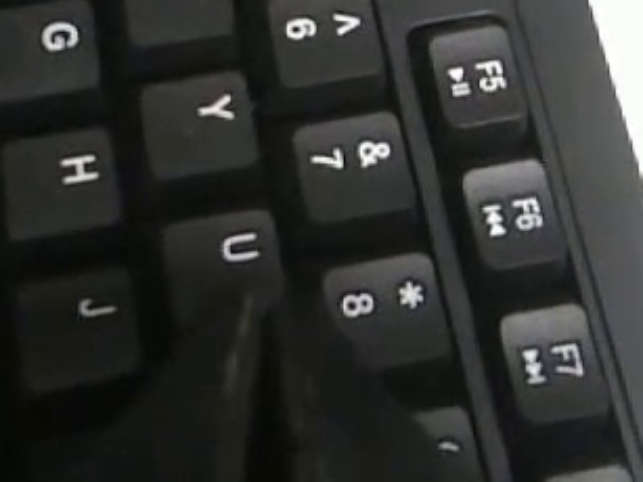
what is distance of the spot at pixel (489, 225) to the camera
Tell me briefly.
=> From where the picture was taken, the spot at pixel (489, 225) is about 13.5cm away.
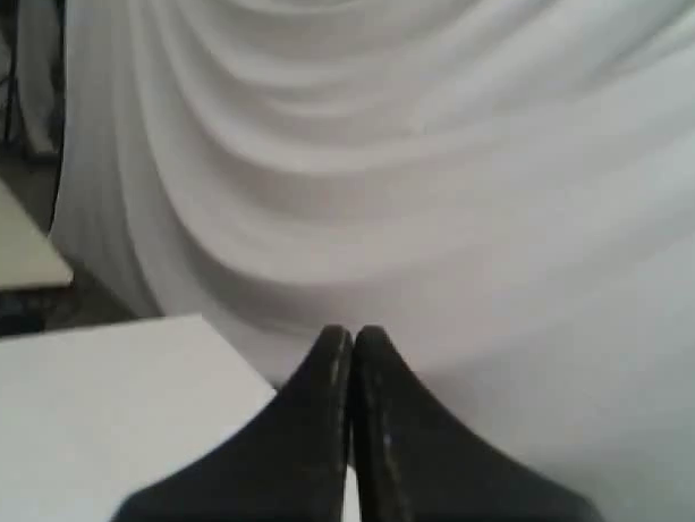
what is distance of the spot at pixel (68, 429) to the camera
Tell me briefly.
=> From where the picture was taken, the spot at pixel (68, 429) is about 60.3cm away.
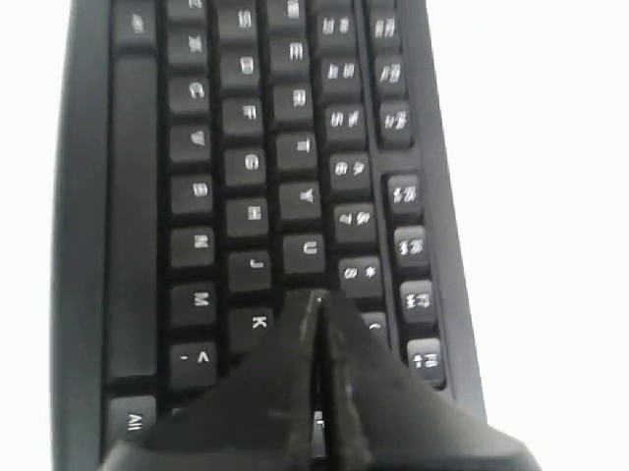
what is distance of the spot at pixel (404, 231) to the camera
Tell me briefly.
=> From where the picture was taken, the spot at pixel (404, 231) is about 17.1cm away.
